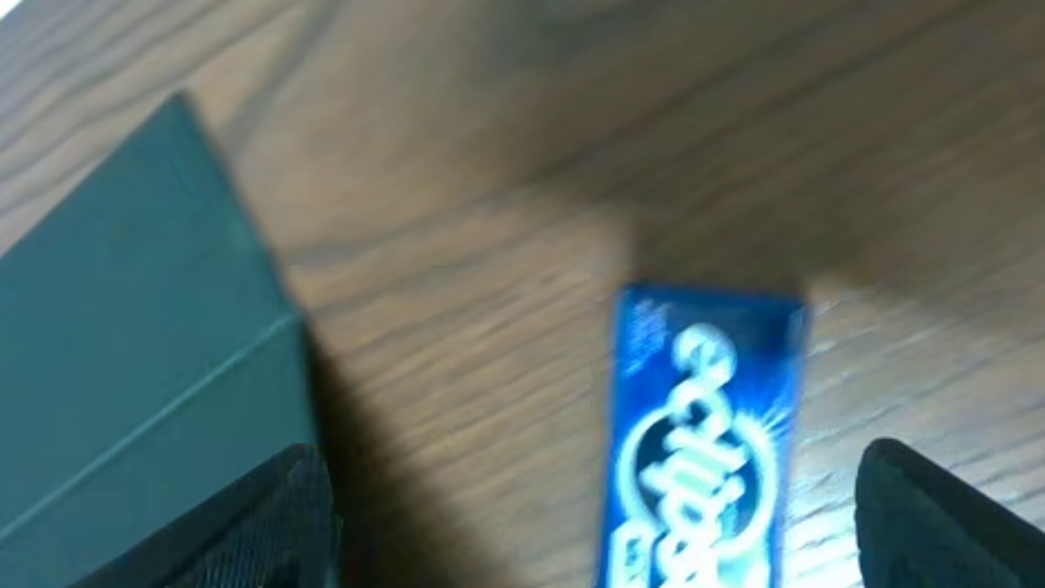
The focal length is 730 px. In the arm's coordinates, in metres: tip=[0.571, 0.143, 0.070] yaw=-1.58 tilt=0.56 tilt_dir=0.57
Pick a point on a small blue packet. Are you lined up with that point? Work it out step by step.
Small blue packet: at (700, 462)
Going straight down, the gripper lands at: (670, 416)
Gap right in the image ~ 0.006 m
Gap up in the image ~ -0.008 m
Image right, in the arm's axes = (cos(yaw), sin(yaw)) = (cos(-1.58), sin(-1.58)) = (-0.009, -1.000)
Image up, in the arm's axes = (-sin(yaw), cos(yaw)) = (1.000, -0.009)
Move = gap right * image right + gap up * image up = 0.006 * (-0.009, -1.000) + (-0.008) * (1.000, -0.009) = (-0.008, -0.006) m
Goal = tip + move = (0.571, 0.143) + (-0.008, -0.006) = (0.563, 0.137) m
Distance to move = sqrt((-0.008)**2 + (-0.006)**2) = 0.010 m
Lined up (within 0.02 m)? 0.010 < 0.02, so yes
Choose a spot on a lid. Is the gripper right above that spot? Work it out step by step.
Lid: at (79, 393)
Going straight down, the gripper lands at: (670, 416)
Gap right in the image ~ -0.194 m
Gap up in the image ~ -0.012 m, after correcting for the viewing angle (in raw pixels, the point is above the landing spot)
Image right, in the arm's axes = (cos(yaw), sin(yaw)) = (cos(-1.58), sin(-1.58)) = (-0.009, -1.000)
Image up, in the arm's axes = (-sin(yaw), cos(yaw)) = (1.000, -0.009)
Move = gap right * image right + gap up * image up = -0.194 * (-0.009, -1.000) + (-0.012) * (1.000, -0.009) = (-0.010, 0.194) m
Goal = tip + move = (0.571, 0.143) + (-0.010, 0.194) = (0.561, 0.337) m
Distance to move = sqrt((-0.010)**2 + 0.194**2) = 0.194 m
Lined up (within 0.02 m)? 0.194 >= 0.02, so no
